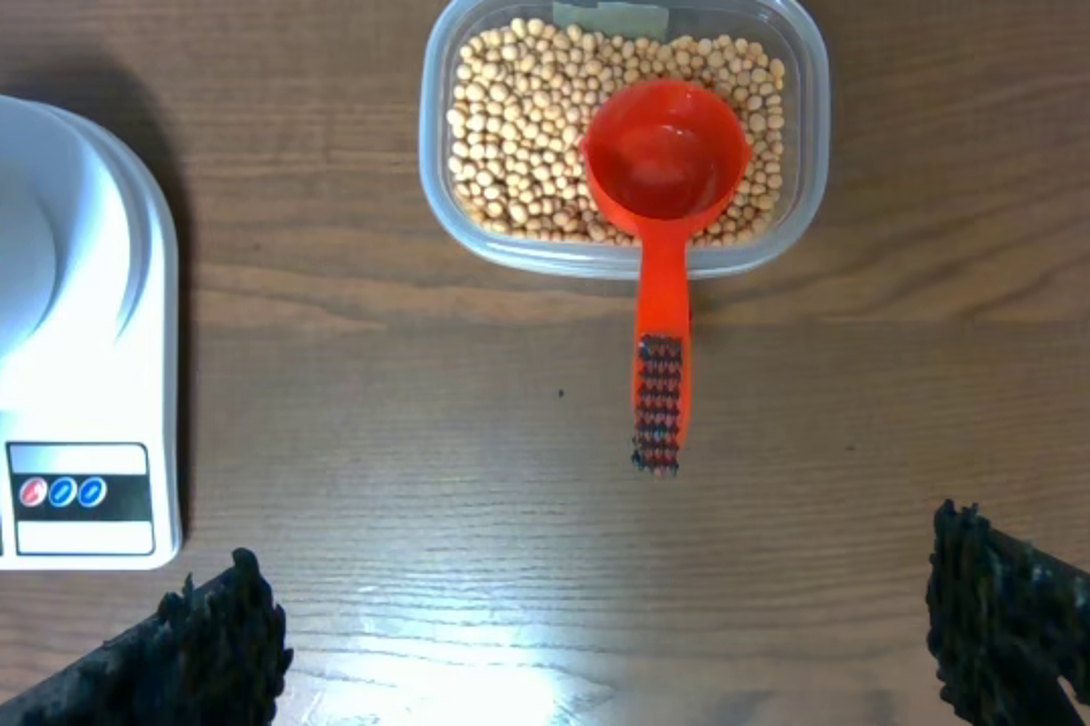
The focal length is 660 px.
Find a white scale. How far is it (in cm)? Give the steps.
Position in the image: (55, 420)
Edge pixels: (58, 110), (58, 568)
Size in the image = 568 − 110 = 458 px
Physical size ≈ 21.5 cm
Depth = focal length × physical size ÷ size in the image = 660 × 21.5 ÷ 458 = 31.0 cm
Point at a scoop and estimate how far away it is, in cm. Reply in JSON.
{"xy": [663, 147], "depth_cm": 27.3}
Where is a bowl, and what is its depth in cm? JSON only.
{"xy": [11, 303], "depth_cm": 26.1}
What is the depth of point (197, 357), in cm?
32.8
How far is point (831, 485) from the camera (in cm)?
32.4
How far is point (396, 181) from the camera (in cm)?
32.9
